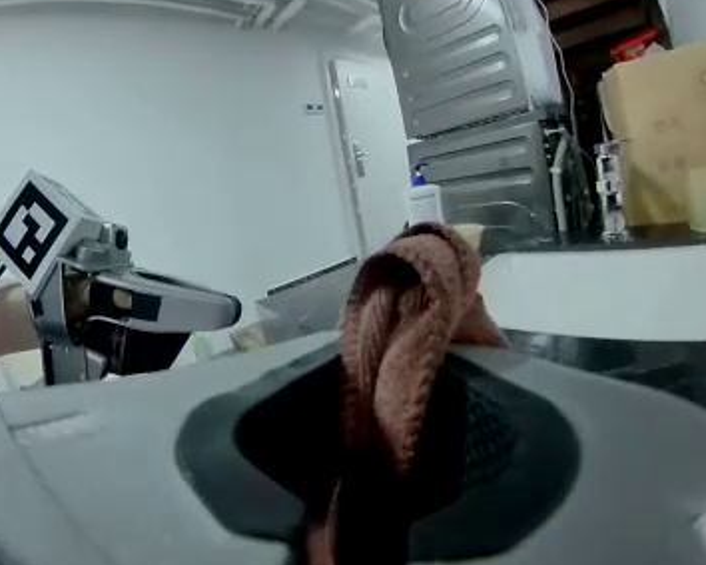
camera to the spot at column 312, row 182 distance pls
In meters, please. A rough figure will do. 2.46
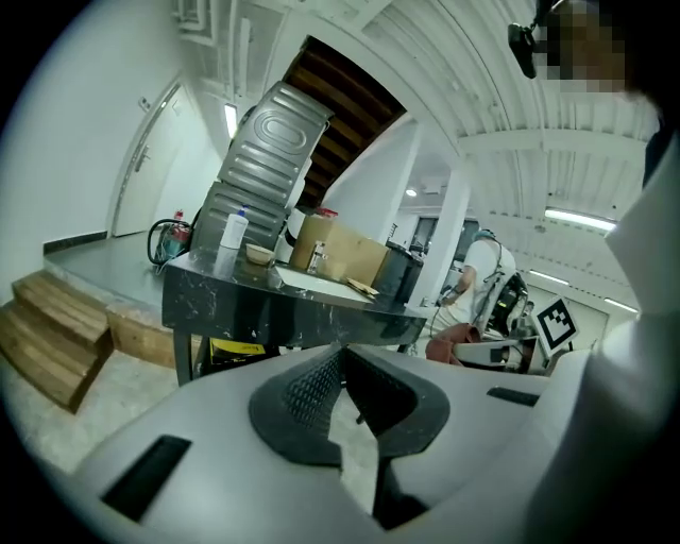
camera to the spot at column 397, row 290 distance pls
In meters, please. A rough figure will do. 1.94
